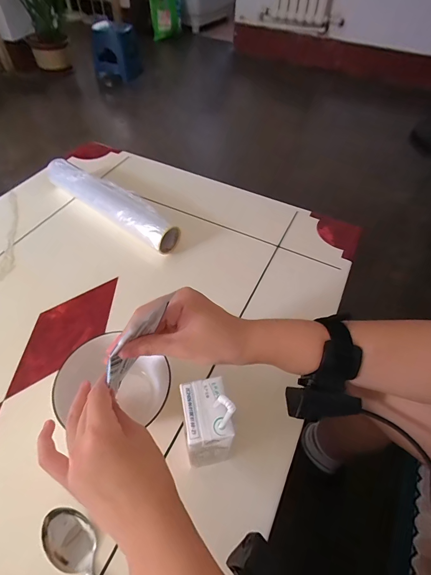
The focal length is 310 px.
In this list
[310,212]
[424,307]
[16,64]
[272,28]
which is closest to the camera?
[310,212]

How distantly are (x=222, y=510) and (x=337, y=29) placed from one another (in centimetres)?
261.1

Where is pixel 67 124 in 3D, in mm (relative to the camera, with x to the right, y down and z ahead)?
(-817, -895, 1709)

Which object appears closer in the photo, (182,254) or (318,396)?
(318,396)

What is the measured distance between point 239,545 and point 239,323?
7.34 inches

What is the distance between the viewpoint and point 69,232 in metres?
0.51

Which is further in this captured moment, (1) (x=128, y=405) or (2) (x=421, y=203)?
(2) (x=421, y=203)

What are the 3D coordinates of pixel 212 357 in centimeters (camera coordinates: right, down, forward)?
(-0.2, 6.4, 28.4)

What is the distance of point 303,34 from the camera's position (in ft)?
6.98

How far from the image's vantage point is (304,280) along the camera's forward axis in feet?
1.83

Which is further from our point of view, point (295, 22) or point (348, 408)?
point (295, 22)

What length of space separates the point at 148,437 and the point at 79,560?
12.5 centimetres

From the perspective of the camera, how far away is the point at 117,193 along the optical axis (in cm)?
53.7

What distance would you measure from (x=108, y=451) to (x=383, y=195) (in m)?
1.53

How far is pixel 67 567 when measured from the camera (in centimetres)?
27.1

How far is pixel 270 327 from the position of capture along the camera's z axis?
302 mm

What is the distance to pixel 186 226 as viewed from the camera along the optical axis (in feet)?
1.90

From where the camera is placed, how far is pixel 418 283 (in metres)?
1.05

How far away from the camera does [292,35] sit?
2.18 m

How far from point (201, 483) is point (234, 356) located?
140 mm

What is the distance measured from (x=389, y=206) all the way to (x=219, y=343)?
144.9 cm

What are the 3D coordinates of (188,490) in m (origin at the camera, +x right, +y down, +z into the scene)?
(-0.026, 0.199, 0.305)

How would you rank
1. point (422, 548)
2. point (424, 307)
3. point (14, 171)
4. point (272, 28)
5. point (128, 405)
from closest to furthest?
point (128, 405), point (422, 548), point (424, 307), point (14, 171), point (272, 28)
